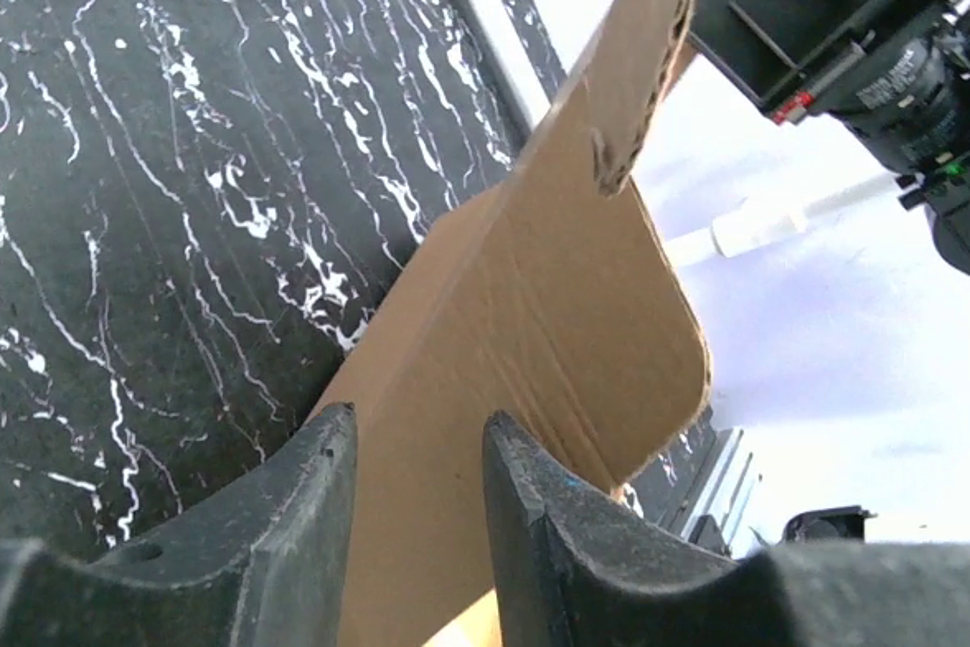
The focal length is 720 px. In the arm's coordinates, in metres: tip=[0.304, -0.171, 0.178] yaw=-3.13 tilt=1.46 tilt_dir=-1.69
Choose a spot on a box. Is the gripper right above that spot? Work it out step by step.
Box: pixel (535, 322)
Going straight down, the gripper lands at: (62, 542)
Gap right in the image ~ 0.013 m
Gap up in the image ~ 0.021 m
Image right, in the arm's axes = (cos(yaw), sin(yaw)) = (cos(-3.13), sin(-3.13)) = (-1.000, -0.012)
Image up, in the arm's axes = (-sin(yaw), cos(yaw)) = (0.012, -1.000)
Move = gap right * image right + gap up * image up = 0.013 * (-1.000, -0.012) + 0.021 * (0.012, -1.000) = (-0.013, -0.021) m
Goal = tip + move = (0.304, -0.171) + (-0.013, -0.021) = (0.291, -0.192) m
Length of the move = sqrt((-0.013)**2 + (-0.021)**2) = 0.025 m
Lined up (within 0.02 m)? 0.025 >= 0.02, so no
